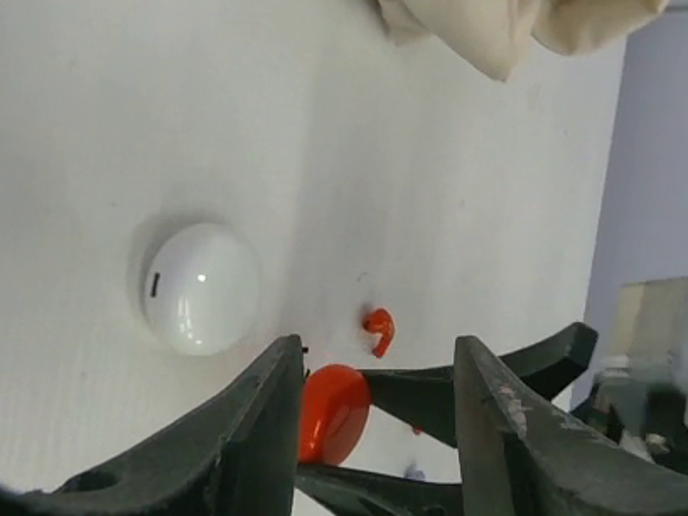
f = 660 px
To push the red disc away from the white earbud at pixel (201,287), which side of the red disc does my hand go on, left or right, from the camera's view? left
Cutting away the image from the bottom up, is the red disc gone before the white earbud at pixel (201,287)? yes
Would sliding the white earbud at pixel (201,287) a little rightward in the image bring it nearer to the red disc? yes
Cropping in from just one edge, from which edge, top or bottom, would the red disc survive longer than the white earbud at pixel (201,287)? top
